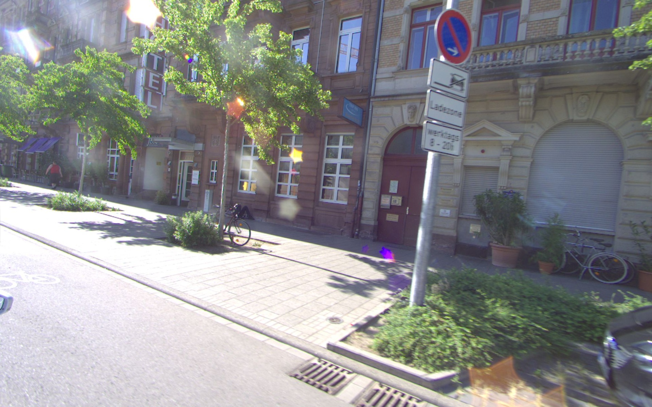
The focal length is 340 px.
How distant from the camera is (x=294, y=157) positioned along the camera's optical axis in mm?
14639

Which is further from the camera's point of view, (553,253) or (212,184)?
(212,184)

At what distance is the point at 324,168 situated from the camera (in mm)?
13297

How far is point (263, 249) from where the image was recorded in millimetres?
8413

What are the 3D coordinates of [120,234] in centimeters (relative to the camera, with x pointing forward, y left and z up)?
(875, 541, -55)

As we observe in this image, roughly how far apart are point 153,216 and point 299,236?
20.0ft

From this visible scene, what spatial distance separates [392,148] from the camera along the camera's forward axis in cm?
1283

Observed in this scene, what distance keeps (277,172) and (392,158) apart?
17.3ft

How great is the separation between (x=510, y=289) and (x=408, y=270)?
2618 millimetres

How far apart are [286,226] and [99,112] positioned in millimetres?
8174

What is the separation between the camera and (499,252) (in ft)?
29.1

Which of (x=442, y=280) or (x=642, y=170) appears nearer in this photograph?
(x=442, y=280)

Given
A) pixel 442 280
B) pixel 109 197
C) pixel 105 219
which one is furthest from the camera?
pixel 109 197

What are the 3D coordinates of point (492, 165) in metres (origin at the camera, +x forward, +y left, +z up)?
(9.81, -4.84, 1.33)

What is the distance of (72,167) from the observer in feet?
76.5

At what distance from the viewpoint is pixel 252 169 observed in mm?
15362

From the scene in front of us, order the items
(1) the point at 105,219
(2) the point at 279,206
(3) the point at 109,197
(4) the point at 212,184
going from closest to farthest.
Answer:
1. (1) the point at 105,219
2. (2) the point at 279,206
3. (4) the point at 212,184
4. (3) the point at 109,197

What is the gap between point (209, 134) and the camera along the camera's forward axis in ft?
54.7

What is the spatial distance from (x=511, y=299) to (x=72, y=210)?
1404 cm

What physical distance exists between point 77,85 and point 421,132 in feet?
46.4

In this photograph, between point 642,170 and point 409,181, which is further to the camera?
point 409,181

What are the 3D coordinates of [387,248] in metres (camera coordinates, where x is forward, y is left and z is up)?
(10.44, -1.88, -1.07)

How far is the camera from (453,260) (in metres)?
9.26
